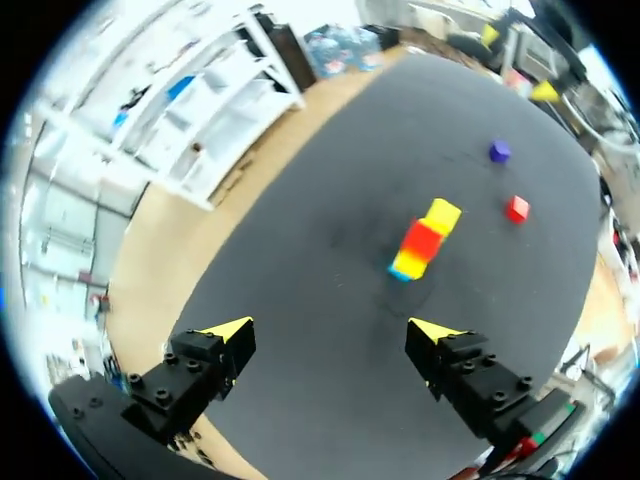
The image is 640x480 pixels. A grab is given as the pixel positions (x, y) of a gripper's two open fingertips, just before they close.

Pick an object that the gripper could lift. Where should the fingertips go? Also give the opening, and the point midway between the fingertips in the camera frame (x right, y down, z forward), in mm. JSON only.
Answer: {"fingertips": [[393, 241], [436, 267]], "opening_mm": 54, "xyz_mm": [90, 10, 206]}

